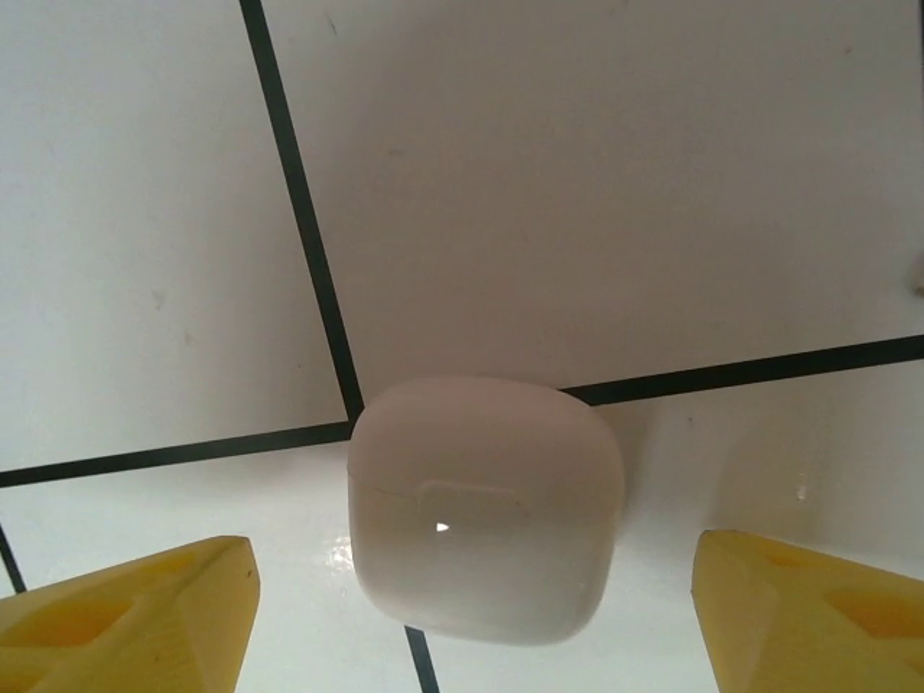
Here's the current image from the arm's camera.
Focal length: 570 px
Question: Determine the lateral and vertical displacement of the end effector required to align it with the white case seen at <487, 506> in the end effector's frame. No need to be exact.
Answer: Shift 0 cm to the right and 1 cm up.

